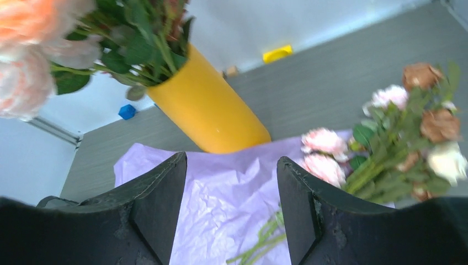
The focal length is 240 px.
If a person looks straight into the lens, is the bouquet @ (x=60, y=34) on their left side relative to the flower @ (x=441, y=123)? no
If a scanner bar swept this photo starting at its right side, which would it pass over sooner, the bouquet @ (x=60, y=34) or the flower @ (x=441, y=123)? the flower
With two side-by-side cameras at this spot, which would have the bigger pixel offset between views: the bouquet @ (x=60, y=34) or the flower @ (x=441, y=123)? the bouquet
